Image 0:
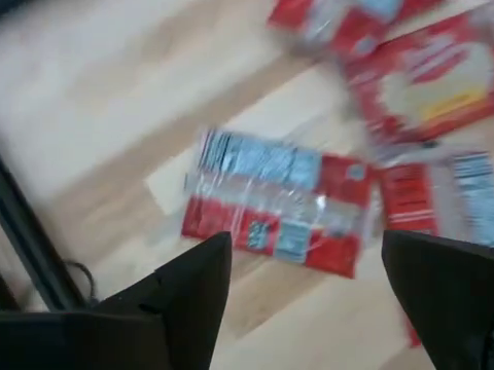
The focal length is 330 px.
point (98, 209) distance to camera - 31 cm
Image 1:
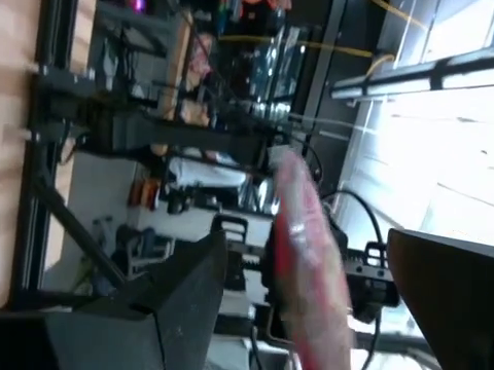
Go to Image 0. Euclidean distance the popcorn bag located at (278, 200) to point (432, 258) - 23 cm
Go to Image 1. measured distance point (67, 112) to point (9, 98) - 8 cm
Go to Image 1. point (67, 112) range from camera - 59 cm
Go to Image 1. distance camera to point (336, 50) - 393 cm
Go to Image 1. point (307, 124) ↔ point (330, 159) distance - 55 cm
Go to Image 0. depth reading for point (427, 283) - 8 cm
